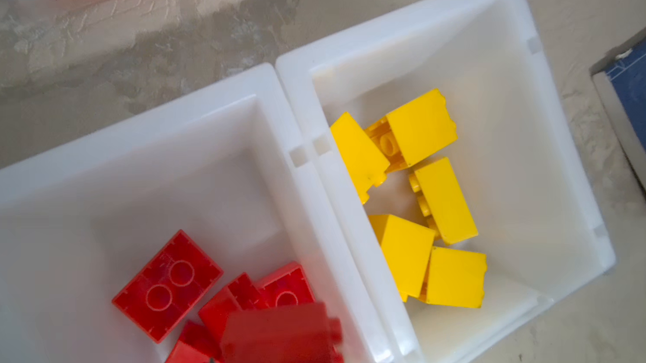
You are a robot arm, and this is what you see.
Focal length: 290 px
(1) Zoomed in at the bottom of this image and scrolling up, which of the red lego near (177, 276) or the yellow lego near (365, 161) comes into view first?
Solution: the red lego
(2) In the camera image, the red lego near (177, 276) is absent from which side of the yellow lego near (365, 161): right or left?
Solution: right
(3) Would pushing the red lego near (177, 276) to the left, as seen from the camera, move it toward the yellow lego near (365, 161)?
Solution: no
